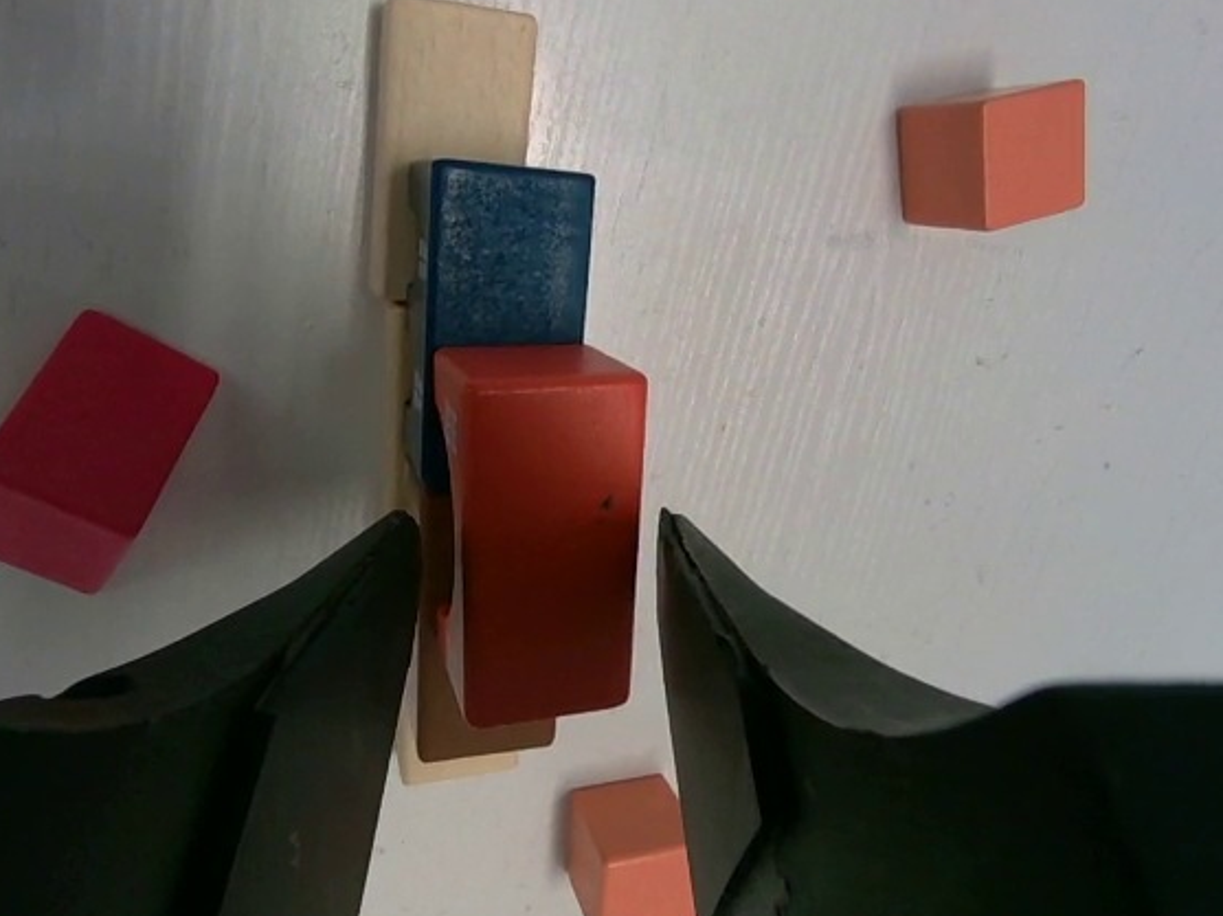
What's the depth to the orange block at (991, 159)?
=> 7.7 in
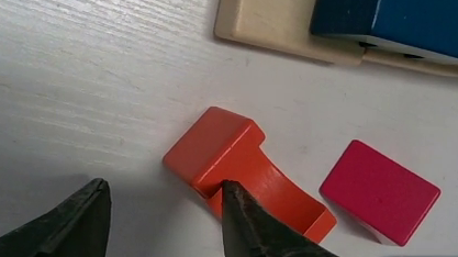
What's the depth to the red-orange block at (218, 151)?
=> 5.6 in
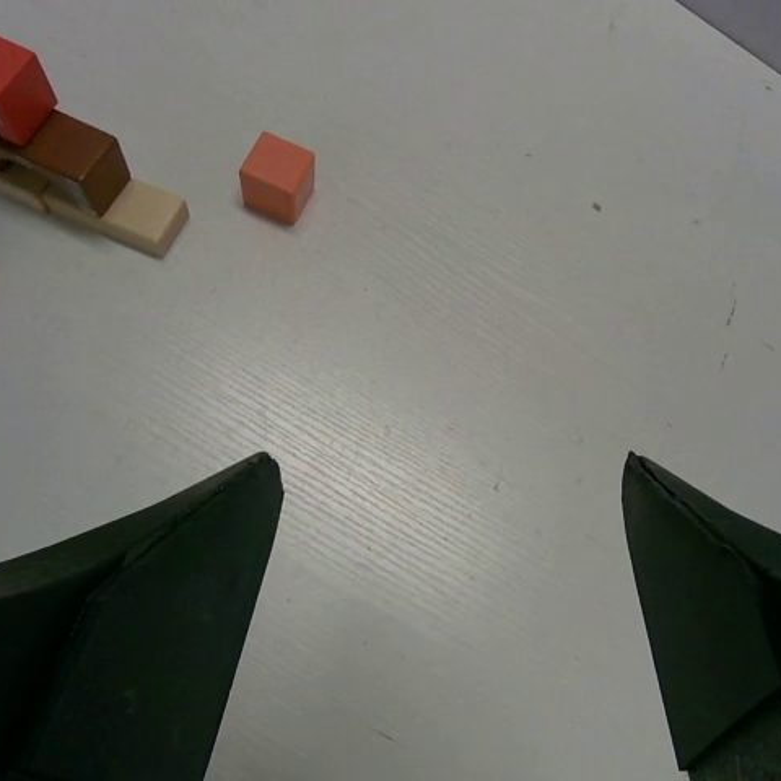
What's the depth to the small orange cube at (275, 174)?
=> 12.9 in
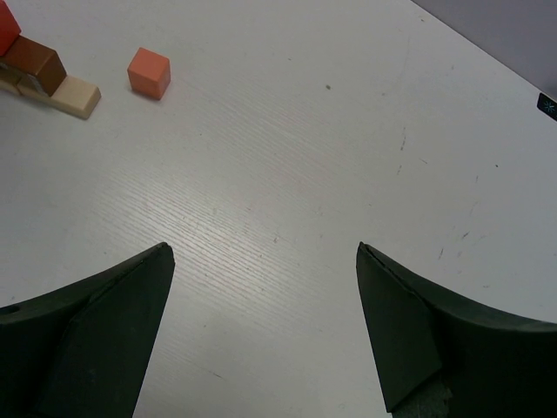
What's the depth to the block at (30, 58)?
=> 10.8 in
